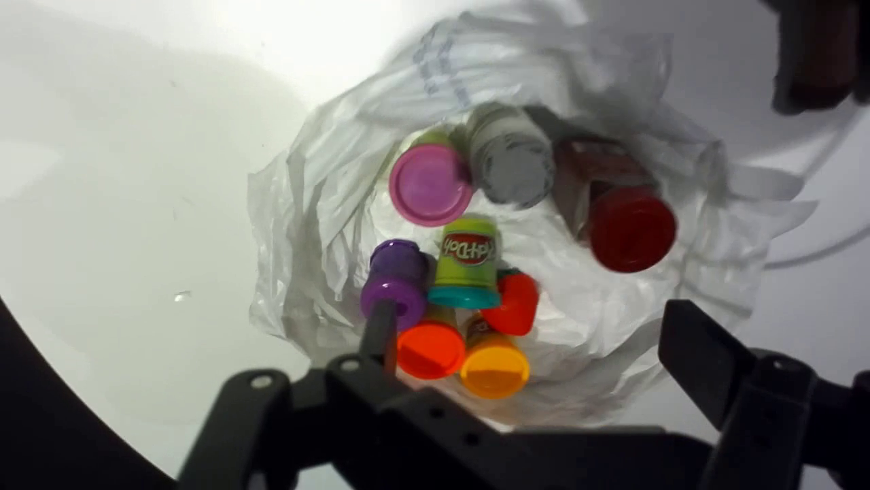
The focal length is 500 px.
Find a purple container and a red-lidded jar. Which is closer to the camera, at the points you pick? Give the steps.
Purple container: at (397, 273), depth ≈ 33.6 cm
Red-lidded jar: at (632, 231), depth ≈ 25.1 cm
Comparison: 25.1 < 33.6
Closer: red-lidded jar
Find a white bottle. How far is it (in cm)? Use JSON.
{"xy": [513, 163], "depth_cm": 25.7}
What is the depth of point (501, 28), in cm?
24.9
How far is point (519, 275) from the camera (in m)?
0.364
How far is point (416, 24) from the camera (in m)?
0.304
